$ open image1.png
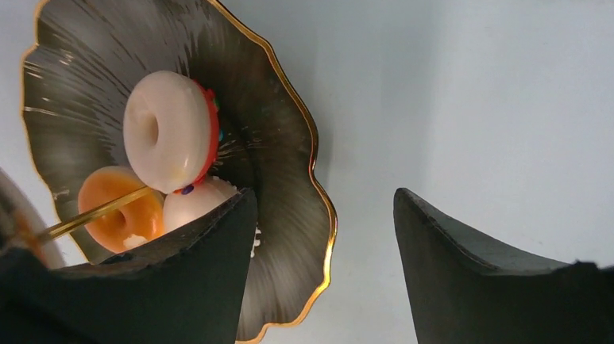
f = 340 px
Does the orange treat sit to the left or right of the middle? Left.
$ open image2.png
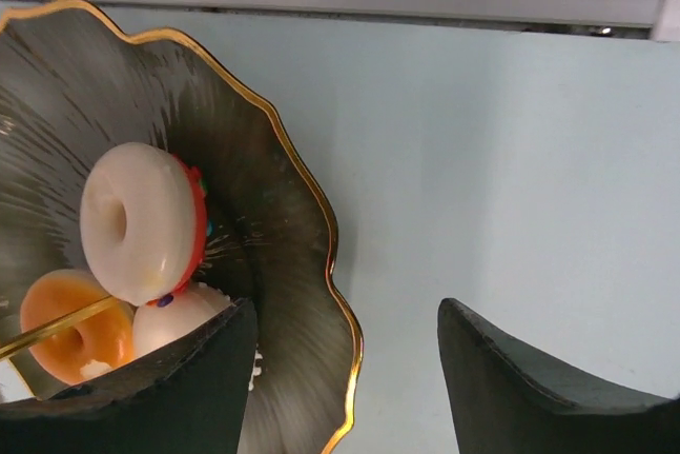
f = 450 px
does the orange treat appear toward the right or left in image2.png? Left.
